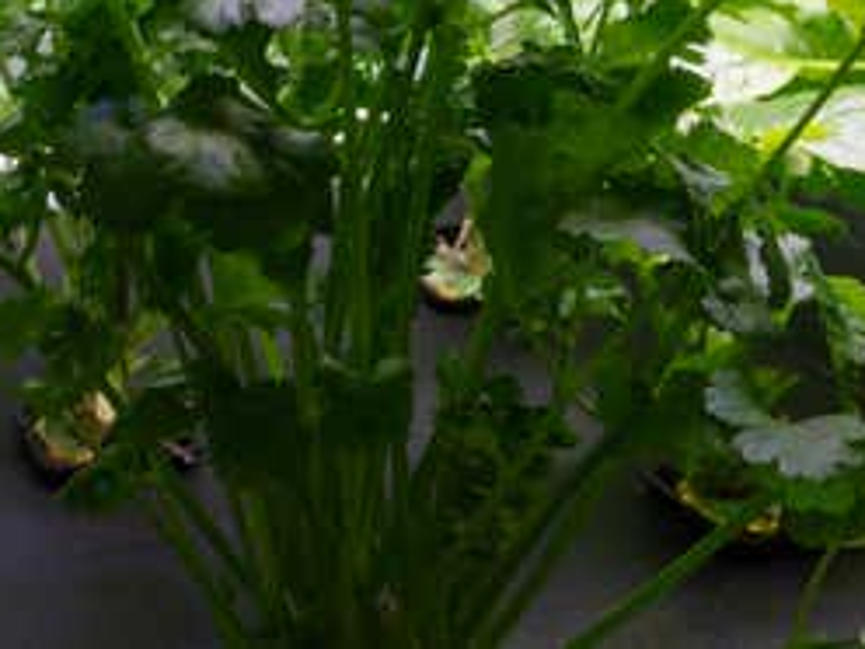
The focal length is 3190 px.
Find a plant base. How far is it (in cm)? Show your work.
Location: (74, 444)
Edges: (19, 437), (197, 448)
Span in pixels = √((197 − 19)² + (448 − 437)²) = 178 px
Actual span ≈ 5.1 cm
Depth = focal length × actual span / span in pixels = 3190 × 5.1 / 178 = 91.4 cm
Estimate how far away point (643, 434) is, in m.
0.719
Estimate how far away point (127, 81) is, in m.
0.710
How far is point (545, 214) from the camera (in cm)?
68.6
